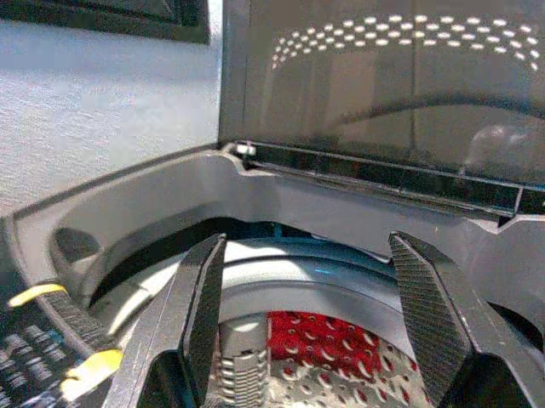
Which sits closer to the camera, the spot at (247, 238) or the spot at (538, 227), in this frame? The spot at (538, 227).
How far back is the spot at (238, 240) relative to the spot at (86, 185), as seen by the camera, in centimetres? About 14 cm.
Estimate the depth separation of the spot at (51, 150) relative to the spot at (153, 223). I need it in centimetres. About 6 cm.
How far apart are the spot at (51, 150) and the spot at (247, 238) in real space, point to point, in centimetres? About 30 cm.
Taking 30 cm as the threshold, is the spot at (381, 328) beyond it from the camera? True or false? True.
What is the direct line distance between the spot at (153, 223) and the spot at (538, 227), in centimetres? About 38 cm.
